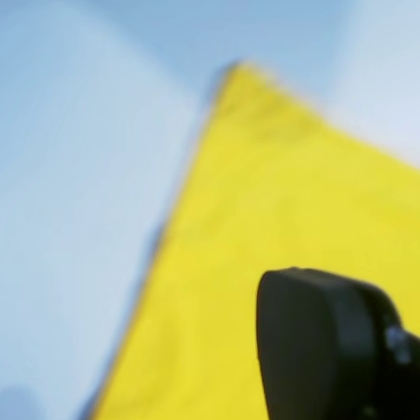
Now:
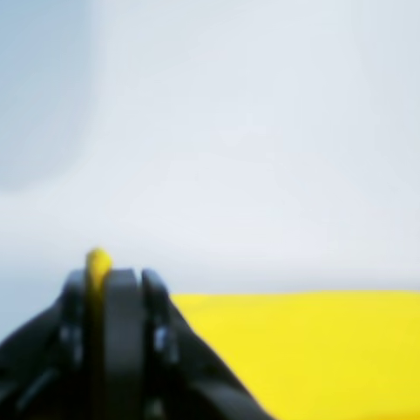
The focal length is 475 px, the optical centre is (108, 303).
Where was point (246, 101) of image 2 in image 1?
out of view
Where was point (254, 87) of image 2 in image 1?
out of view
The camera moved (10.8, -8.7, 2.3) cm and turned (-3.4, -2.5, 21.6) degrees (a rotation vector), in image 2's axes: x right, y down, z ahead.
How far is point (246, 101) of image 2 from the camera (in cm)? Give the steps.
Same point in image 1: out of view, so can't triangulate
Depth ≈ 27.4 cm
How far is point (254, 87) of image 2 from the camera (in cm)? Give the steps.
Same point in image 1: out of view, so can't triangulate
Depth ≈ 27.6 cm
